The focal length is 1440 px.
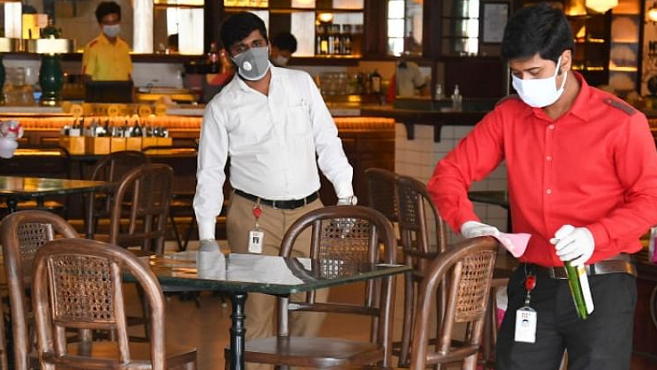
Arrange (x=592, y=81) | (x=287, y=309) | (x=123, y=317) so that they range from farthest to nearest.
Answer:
1. (x=592, y=81)
2. (x=287, y=309)
3. (x=123, y=317)

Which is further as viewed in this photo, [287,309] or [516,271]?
[287,309]

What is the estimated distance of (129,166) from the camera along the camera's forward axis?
7.47 meters

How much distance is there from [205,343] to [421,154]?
3889 mm

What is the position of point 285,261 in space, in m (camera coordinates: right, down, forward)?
(-0.13, 0.24, 4.42)

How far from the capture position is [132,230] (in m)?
6.57

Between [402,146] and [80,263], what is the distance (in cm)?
797

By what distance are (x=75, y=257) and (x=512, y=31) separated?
48.2 inches

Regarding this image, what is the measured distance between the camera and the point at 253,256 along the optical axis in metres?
4.57

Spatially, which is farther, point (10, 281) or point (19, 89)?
point (19, 89)

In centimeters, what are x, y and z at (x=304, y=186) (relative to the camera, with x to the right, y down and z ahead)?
(-10, 1, 573)

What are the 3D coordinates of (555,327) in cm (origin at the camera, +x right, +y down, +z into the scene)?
(58, 37, 370)

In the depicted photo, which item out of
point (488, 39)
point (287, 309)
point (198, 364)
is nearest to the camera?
point (287, 309)

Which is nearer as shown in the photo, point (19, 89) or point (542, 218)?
point (542, 218)

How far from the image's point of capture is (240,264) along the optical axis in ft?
14.1

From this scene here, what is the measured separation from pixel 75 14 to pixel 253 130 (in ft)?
29.3

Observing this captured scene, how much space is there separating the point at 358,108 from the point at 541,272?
8.63 meters

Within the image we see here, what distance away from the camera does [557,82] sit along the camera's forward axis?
3645mm

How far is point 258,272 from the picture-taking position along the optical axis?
4.07 metres

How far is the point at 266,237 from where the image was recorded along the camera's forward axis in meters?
5.65

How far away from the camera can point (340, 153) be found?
5.81 metres

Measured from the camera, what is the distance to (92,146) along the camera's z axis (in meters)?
9.25

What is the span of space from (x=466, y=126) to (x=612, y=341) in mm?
7395
